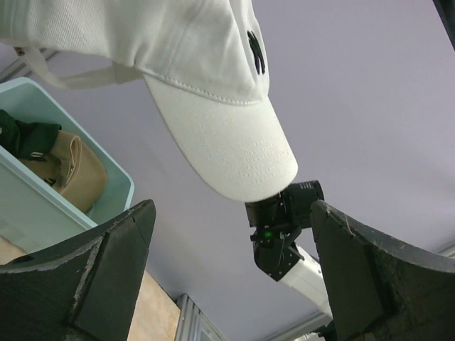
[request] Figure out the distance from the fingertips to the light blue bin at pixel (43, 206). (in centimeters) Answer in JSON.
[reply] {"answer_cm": 38.9}
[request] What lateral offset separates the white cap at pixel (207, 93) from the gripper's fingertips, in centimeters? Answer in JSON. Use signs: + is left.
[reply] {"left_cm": 2.0}
